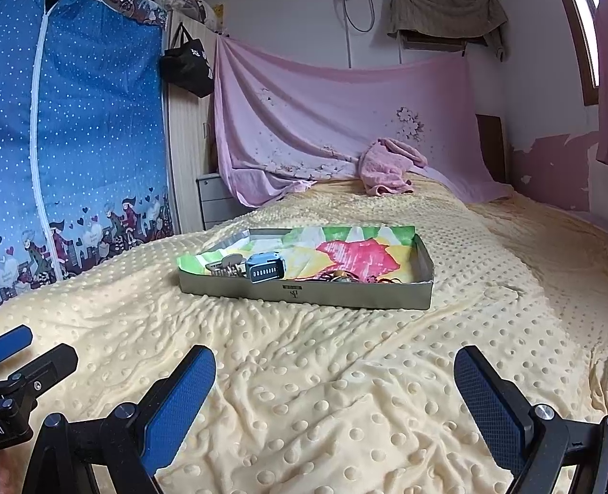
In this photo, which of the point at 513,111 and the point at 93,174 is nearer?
the point at 93,174

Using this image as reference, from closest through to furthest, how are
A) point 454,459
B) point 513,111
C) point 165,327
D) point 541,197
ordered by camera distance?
point 454,459 < point 165,327 < point 541,197 < point 513,111

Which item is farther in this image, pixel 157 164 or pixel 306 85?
pixel 306 85

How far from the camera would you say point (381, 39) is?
5.190 ft

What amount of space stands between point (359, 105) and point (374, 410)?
183.3cm

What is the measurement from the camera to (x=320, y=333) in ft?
0.94

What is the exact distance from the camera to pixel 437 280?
1.305 ft

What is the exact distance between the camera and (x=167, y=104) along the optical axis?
1.32m

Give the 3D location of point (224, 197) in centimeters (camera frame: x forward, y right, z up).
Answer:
(162.5, -45.2, 28.4)

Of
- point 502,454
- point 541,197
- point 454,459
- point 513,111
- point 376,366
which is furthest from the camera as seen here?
point 513,111

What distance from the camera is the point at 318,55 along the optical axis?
1701mm

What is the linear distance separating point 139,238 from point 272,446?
3.768ft

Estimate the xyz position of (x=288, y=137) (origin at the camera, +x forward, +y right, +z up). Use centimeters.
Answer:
(165.3, -9.9, 64.4)

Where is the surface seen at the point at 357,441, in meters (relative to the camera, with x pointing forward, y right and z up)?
(0.158, 0.032, -0.125)

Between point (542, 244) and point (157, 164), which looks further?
point (157, 164)

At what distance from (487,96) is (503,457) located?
212.2 centimetres

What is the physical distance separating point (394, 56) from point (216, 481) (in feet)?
7.01

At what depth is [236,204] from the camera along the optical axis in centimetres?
161.1

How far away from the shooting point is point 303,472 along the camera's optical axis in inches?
5.44

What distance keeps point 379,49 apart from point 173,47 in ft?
4.23

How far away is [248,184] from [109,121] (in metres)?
0.83

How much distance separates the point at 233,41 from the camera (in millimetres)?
1705

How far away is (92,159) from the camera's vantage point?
0.84 m
